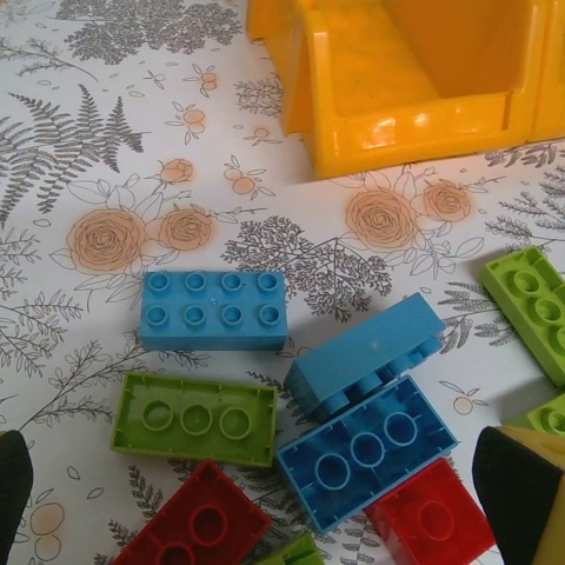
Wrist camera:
Direction check: does moving the blue brick near (207, 311) to the blue lego near (336, 376) mean going left or right in the image?
Right
in the photo, which way should the gripper shift sideways to get in line with the orange bin near (393, 81)?
Right
For the blue lego near (336, 376) to end up at the lime green brick near (171, 417), does it shift right or left?
Left
in the photo, does the lime green brick near (171, 417) have to go down or up to get to the blue brick near (207, 311)?
Up
Toward the orange bin near (393, 81) in the image: is the blue lego near (336, 376) moved up or down?
Up
to bring the orange bin near (393, 81) to the blue brick near (207, 311), closer to camera or farther from camera?
Closer
